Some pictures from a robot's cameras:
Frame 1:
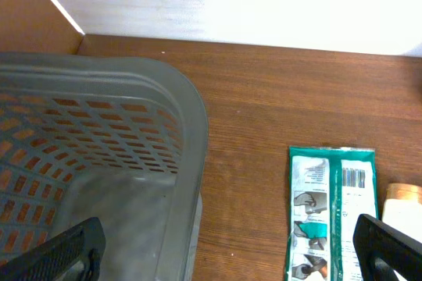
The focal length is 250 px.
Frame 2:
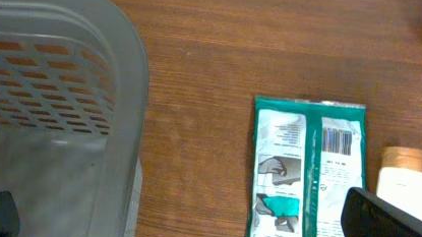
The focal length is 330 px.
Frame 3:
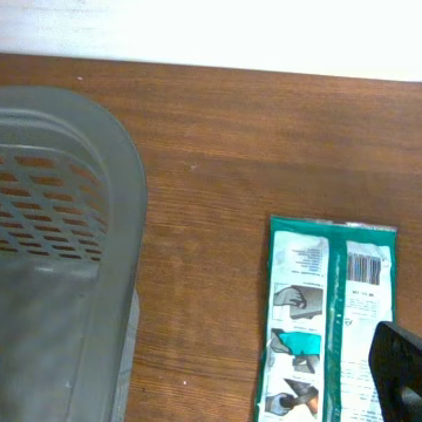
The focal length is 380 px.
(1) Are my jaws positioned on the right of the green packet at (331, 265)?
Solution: no
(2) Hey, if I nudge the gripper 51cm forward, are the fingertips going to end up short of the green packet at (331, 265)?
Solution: no
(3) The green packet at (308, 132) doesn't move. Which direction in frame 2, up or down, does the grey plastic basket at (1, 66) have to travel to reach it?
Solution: down
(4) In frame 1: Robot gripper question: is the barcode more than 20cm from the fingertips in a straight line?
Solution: yes
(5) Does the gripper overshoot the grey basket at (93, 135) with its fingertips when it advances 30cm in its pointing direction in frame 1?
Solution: yes
